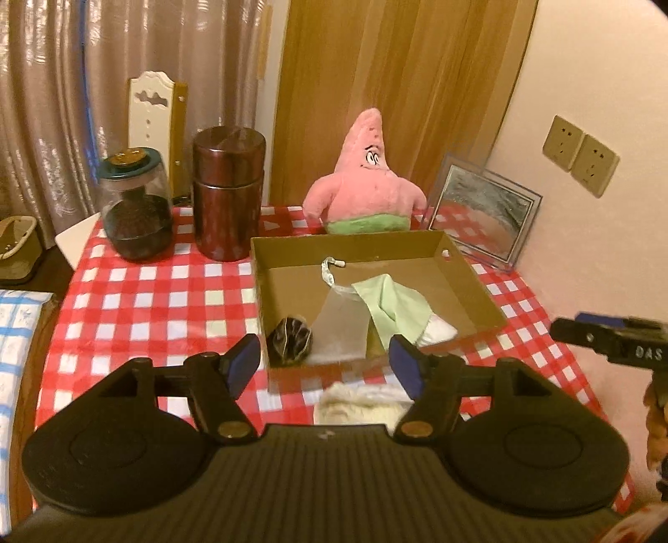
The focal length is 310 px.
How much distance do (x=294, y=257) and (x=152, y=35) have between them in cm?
117.2

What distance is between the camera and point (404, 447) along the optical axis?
53 millimetres

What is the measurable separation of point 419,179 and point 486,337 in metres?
0.394

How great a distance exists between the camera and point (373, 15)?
0.392 m

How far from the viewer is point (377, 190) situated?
1.571 ft

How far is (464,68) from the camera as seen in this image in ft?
1.589

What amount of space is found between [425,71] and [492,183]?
248mm

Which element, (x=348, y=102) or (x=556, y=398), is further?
(x=348, y=102)

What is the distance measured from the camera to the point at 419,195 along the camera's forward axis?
566 mm

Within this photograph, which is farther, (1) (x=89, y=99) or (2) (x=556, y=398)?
(1) (x=89, y=99)

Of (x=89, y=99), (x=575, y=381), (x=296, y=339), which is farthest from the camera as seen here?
(x=89, y=99)

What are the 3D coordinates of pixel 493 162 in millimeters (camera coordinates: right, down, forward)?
(401, -246, 645)

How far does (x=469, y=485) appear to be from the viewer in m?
0.041

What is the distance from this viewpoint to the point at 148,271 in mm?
437

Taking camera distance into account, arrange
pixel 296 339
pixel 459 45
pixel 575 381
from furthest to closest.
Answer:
pixel 459 45 > pixel 575 381 > pixel 296 339

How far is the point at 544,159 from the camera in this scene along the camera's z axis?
0.495 m

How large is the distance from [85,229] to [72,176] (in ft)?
1.734

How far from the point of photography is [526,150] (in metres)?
0.536

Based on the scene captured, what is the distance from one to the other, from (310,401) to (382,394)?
8.7 cm

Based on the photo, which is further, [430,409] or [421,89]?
[421,89]

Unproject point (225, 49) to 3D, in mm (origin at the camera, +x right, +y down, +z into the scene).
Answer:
(-411, -878, 999)

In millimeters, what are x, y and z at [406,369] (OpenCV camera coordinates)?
(31, 40, 112)

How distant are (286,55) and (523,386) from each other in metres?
0.527
